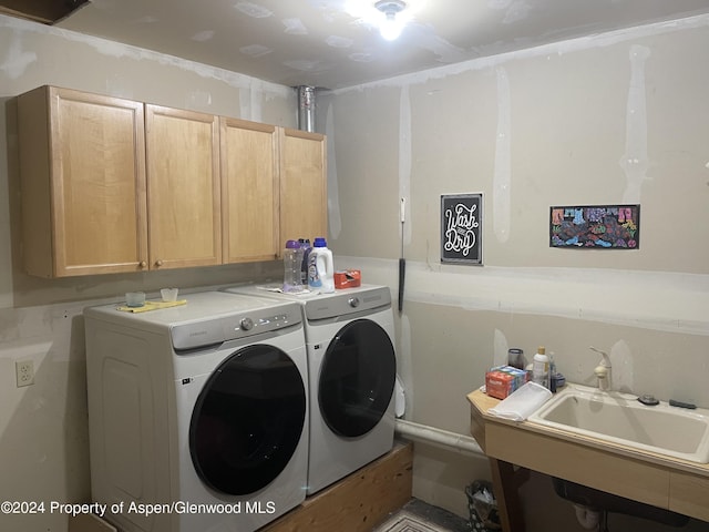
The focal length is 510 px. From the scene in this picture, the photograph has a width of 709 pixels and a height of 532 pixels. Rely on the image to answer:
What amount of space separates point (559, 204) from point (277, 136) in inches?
57.8

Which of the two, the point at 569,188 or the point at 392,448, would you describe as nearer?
the point at 569,188

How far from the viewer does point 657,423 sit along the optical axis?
210 centimetres

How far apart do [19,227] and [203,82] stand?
3.85 feet

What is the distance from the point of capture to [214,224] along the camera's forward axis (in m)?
2.42

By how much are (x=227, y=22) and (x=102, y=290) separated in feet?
4.31

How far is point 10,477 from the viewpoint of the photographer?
2078 mm

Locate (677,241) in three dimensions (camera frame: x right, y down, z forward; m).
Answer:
(1.35, -0.10, 2.12)

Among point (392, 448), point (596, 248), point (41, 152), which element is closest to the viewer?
point (41, 152)

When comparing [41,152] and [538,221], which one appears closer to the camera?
[41,152]

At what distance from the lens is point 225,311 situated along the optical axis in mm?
2035

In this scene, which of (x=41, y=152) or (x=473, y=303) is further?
(x=473, y=303)

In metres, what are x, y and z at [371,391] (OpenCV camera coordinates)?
(0.09, 0.67, 2.69)

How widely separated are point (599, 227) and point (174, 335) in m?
1.86

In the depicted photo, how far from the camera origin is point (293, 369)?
219 centimetres

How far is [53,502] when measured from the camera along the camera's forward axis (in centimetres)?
221

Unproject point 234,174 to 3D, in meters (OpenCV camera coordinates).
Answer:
(-0.59, -0.45, 2.49)

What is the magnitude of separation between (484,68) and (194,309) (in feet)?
6.10

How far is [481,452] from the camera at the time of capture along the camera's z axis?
270 centimetres

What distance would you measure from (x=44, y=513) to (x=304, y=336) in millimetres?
1340

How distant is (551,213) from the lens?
243 centimetres

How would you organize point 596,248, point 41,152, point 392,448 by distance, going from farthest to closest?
1. point 392,448
2. point 596,248
3. point 41,152

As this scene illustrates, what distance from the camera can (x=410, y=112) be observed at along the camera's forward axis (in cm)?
290
